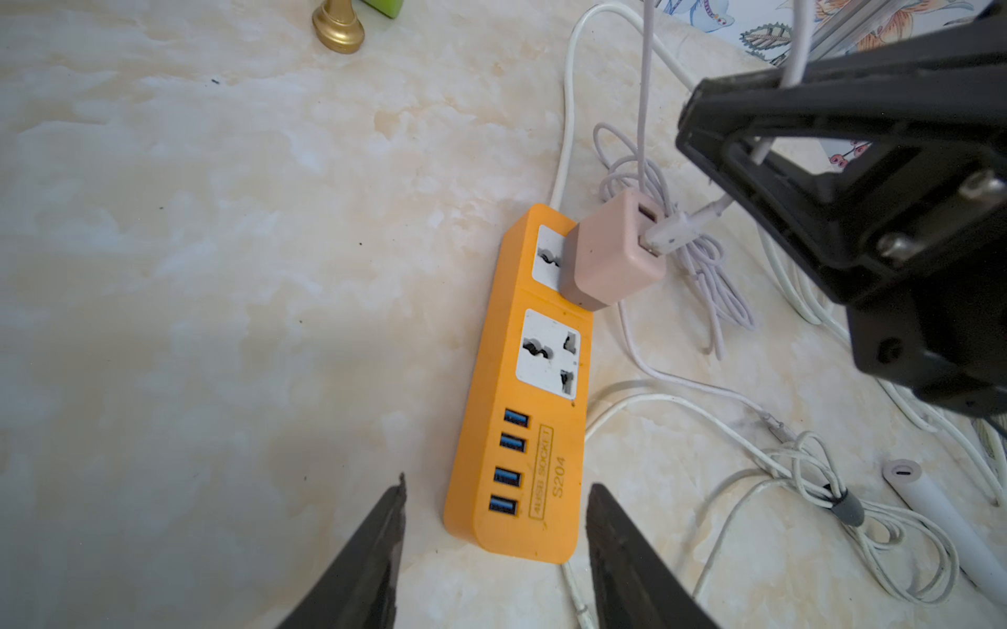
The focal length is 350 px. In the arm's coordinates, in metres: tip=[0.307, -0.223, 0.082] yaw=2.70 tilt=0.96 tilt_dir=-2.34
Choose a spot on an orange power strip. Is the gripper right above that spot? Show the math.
Orange power strip: at (512, 507)
Where the gripper would land: (430, 494)
Offset right in the picture ≈ 0.023 m
Offset up in the picture ≈ -0.005 m
Picture right, in the arm's axes = (cos(yaw), sin(yaw)) = (cos(2.70), sin(2.70)) = (-0.904, 0.427)
Picture up, in the arm's axes = (-sin(yaw), cos(yaw)) = (-0.427, -0.904)
Move = offset right × picture right + offset up × picture up = 0.023 × (-0.904, 0.427) + (-0.005) × (-0.427, -0.904) = (-0.019, 0.014) m
Target = tip + move = (0.307, -0.223) + (-0.019, 0.014) = (0.288, -0.209) m
Length of the move = √((-0.019)² + 0.014²) = 0.024 m
Lined up (within 0.02 m)? 0.024 ≥ 0.02, so no
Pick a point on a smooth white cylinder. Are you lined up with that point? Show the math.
Smooth white cylinder: at (907, 479)
Where the gripper would land: (430, 494)
Offset right in the picture ≈ 0.392 m
Offset up in the picture ≈ 0.003 m
Picture right, in the arm's axes = (cos(yaw), sin(yaw)) = (cos(2.70), sin(2.70)) = (-0.904, 0.427)
Picture up, in the arm's axes = (-sin(yaw), cos(yaw)) = (-0.427, -0.904)
Move = offset right × picture right + offset up × picture up = 0.392 × (-0.904, 0.427) + 0.003 × (-0.427, -0.904) = (-0.356, 0.165) m
Target = tip + move = (0.307, -0.223) + (-0.356, 0.165) = (-0.049, -0.058) m
Length of the move = √((-0.356)² + 0.165²) = 0.392 m
Lined up (within 0.02 m)? 0.392 ≥ 0.02, so no
